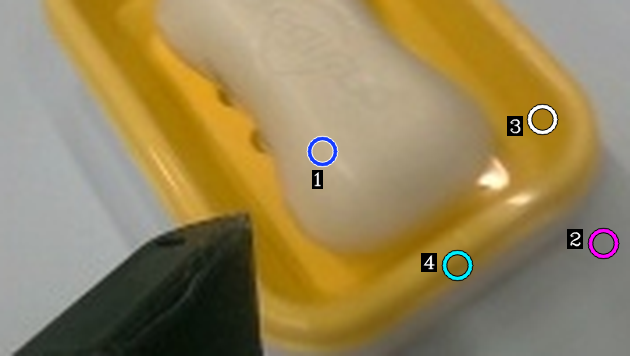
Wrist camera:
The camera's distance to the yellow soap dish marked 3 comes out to 18 centimetres.
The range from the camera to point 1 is 17 centimetres.
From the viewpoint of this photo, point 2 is 20 centimetres away.
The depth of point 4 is 16 centimetres.
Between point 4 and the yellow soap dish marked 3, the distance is 5 centimetres.
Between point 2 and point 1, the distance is 8 centimetres.
